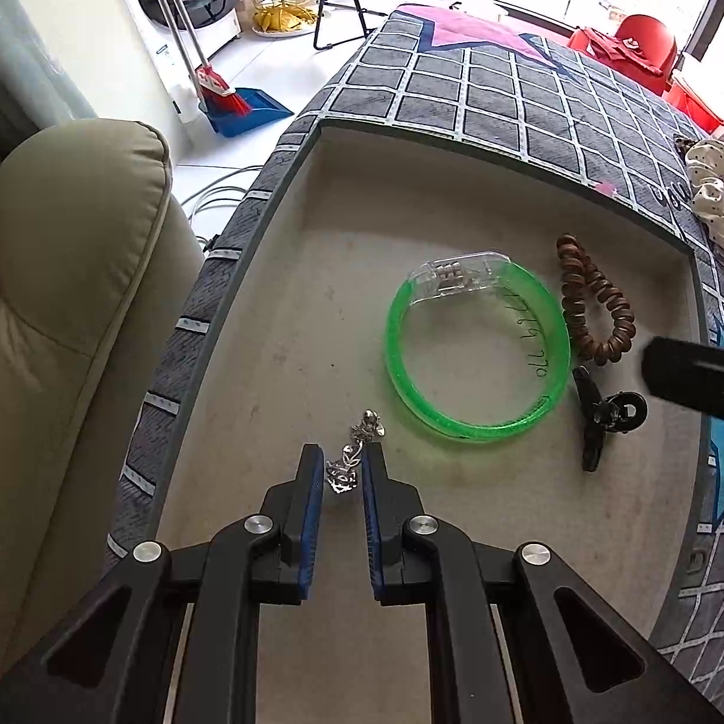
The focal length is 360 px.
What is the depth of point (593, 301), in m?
0.14
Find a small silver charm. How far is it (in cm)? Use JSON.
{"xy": [341, 473], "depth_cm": 13.2}
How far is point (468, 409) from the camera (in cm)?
13.7
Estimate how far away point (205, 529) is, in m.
0.13
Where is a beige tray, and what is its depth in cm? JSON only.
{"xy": [370, 204], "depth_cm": 16.6}
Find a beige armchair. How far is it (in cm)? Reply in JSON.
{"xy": [67, 252], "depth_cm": 26.7}
